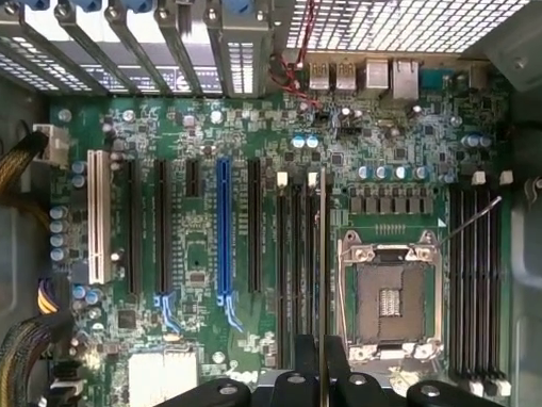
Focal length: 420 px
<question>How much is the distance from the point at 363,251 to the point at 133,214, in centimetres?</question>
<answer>Around 15.7 centimetres, point to point.</answer>
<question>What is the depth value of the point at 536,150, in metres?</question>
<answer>Its depth is about 0.272 metres.</answer>
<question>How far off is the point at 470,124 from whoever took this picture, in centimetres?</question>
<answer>Estimated at 30.0 centimetres.</answer>
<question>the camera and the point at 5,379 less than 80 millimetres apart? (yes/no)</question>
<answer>No.</answer>
